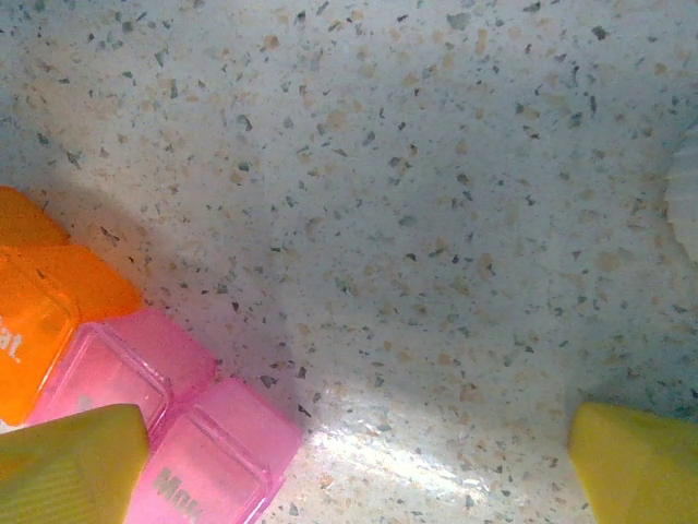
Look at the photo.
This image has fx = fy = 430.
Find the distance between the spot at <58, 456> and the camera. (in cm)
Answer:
Somewhere near 7 centimetres.
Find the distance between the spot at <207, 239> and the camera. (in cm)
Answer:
Somewhere near 11 centimetres.
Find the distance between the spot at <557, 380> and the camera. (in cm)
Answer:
Somewhere near 9 centimetres.
